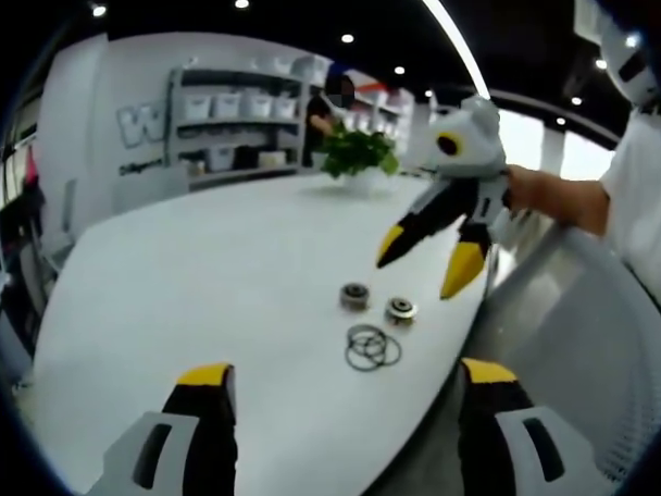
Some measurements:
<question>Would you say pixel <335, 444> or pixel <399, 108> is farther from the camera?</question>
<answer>Pixel <399, 108></answer>
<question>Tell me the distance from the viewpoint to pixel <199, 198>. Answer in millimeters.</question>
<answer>Roughly 876 mm</answer>
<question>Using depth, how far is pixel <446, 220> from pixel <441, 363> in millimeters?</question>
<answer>Roughly 162 mm</answer>
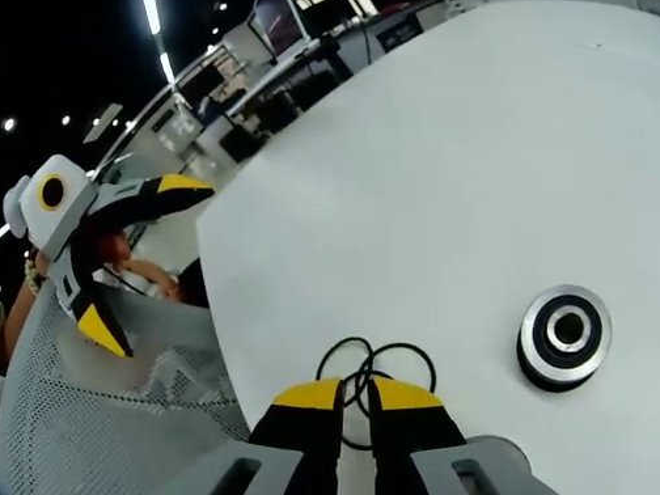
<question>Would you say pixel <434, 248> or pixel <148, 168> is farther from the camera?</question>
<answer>Pixel <148, 168></answer>
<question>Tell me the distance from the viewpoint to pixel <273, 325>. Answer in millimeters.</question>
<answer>Roughly 199 mm</answer>
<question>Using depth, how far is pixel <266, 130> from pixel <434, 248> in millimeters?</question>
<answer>Roughly 3309 mm</answer>
